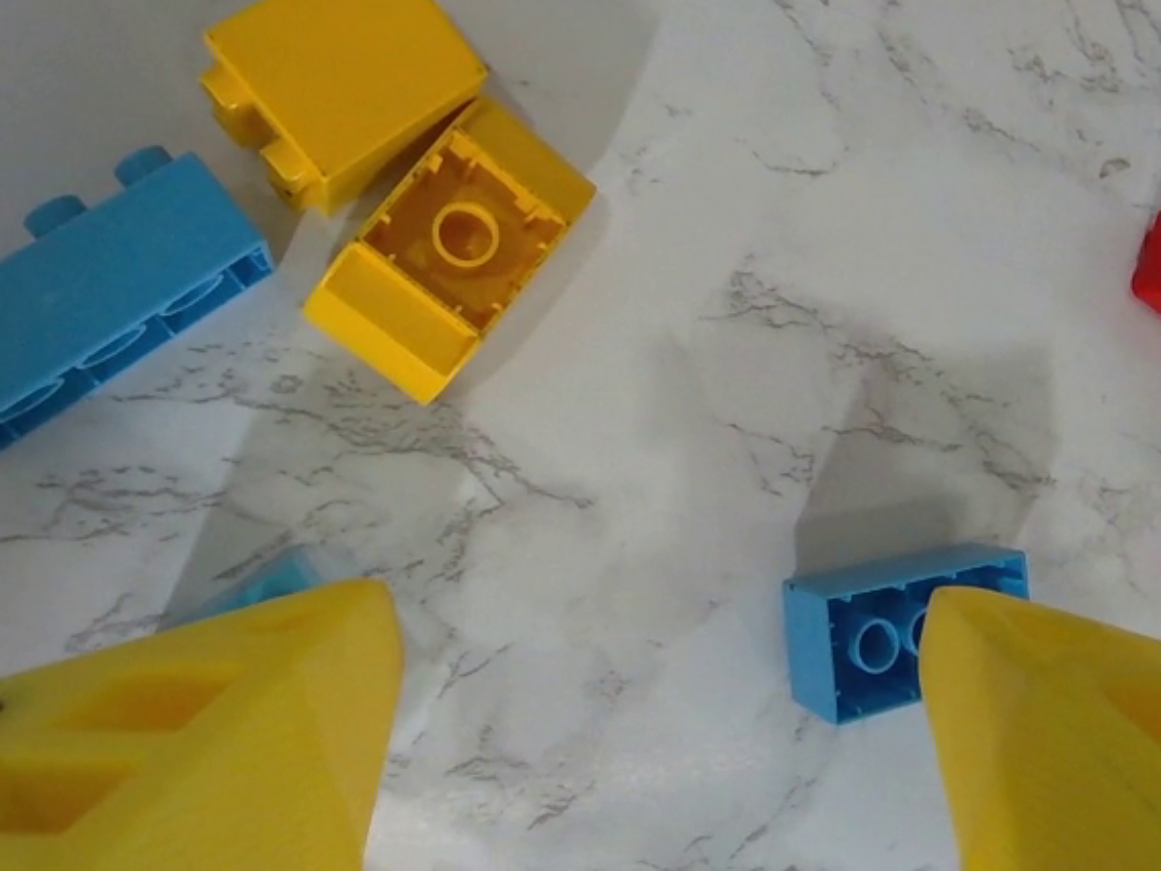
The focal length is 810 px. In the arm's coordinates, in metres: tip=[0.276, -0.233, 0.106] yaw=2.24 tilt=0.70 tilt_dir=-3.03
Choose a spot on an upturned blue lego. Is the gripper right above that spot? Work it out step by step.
Upturned blue lego: at (872, 636)
Where the gripper would land: (492, 527)
Gap right in the picture: about 0.091 m
Gap up in the picture: about -0.027 m
Picture right, in the arm's axes = (cos(yaw), sin(yaw)) = (cos(2.24), sin(2.24)) = (-0.620, 0.784)
Picture up, in the arm's axes = (-sin(yaw), cos(yaw)) = (-0.784, -0.620)
Move = gap right * picture right + gap up * picture up = 0.091 * (-0.620, 0.784) + (-0.027) * (-0.784, -0.620) = (-0.035, 0.088) m
Goal = tip + move = (0.276, -0.233) + (-0.035, 0.088) = (0.241, -0.145) m
Length of the move = sqrt((-0.035)^2 + 0.088^2) = 0.095 m
Lined up (within 0.02 m)? 0.095 >= 0.02, so no
